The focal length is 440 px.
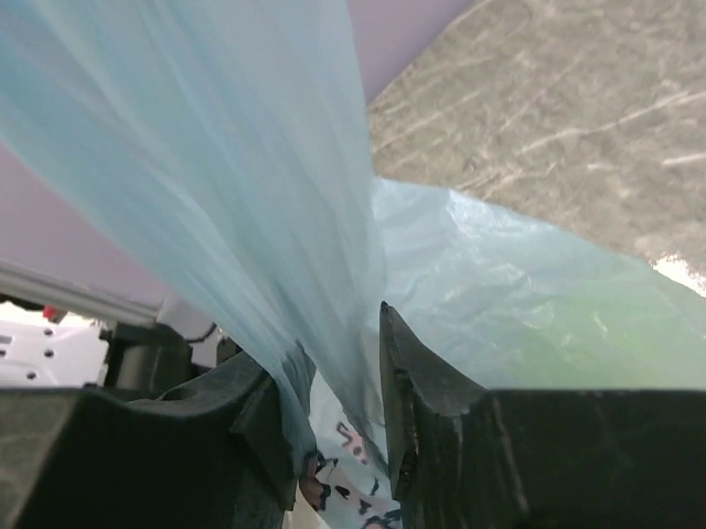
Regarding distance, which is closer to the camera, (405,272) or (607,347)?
(607,347)

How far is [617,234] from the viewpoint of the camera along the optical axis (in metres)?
0.260

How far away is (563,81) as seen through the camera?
336mm

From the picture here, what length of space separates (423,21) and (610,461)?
541 mm

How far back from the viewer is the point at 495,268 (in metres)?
0.301

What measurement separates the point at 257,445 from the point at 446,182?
0.334 meters

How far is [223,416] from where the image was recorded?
0.193ft

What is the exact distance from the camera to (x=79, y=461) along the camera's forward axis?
3.5cm

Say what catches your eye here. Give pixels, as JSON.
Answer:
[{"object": "bag", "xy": [254, 220]}]

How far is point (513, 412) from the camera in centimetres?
3.4

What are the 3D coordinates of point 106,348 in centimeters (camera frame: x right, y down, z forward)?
(-20.6, 7.0, 34.8)

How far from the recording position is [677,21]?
11.36 inches

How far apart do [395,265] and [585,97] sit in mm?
188

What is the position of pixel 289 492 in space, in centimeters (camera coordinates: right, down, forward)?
(-1.8, 5.8, 10.8)

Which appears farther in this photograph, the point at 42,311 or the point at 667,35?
the point at 42,311

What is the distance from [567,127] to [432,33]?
9.94 inches

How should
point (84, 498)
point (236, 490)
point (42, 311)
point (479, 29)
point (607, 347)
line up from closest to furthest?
1. point (84, 498)
2. point (236, 490)
3. point (607, 347)
4. point (479, 29)
5. point (42, 311)

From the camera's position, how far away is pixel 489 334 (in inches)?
11.22
